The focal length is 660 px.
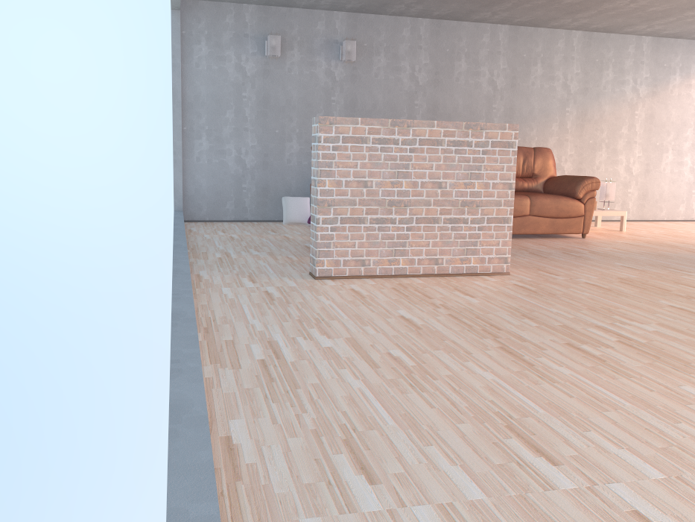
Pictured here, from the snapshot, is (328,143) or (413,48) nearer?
(328,143)

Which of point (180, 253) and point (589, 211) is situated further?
point (589, 211)

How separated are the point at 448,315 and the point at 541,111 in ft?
19.4

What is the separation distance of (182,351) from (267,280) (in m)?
2.05

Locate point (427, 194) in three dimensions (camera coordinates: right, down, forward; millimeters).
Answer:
(544, -451, 4464)

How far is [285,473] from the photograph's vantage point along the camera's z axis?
1.72m

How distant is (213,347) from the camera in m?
2.79

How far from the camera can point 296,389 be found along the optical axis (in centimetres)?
233

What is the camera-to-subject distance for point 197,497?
132cm

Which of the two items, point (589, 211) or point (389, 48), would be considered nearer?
point (589, 211)

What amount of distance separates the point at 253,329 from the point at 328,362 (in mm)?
587

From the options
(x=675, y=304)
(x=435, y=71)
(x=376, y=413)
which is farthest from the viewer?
(x=435, y=71)

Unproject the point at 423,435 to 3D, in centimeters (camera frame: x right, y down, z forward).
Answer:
(23, 52, 197)

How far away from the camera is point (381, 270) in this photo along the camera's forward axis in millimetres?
4467

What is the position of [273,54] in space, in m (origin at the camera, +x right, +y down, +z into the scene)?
(-0.83, -2.33, 7.43)

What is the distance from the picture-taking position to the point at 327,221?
14.2 ft

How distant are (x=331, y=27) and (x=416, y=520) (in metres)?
7.04

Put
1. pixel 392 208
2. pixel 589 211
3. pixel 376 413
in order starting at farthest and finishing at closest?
pixel 589 211 → pixel 392 208 → pixel 376 413

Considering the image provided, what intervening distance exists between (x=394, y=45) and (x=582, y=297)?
16.1 feet

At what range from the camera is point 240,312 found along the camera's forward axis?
134 inches

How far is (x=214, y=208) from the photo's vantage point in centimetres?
772

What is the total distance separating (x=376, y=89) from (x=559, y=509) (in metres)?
6.93

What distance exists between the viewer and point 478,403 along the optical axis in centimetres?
224
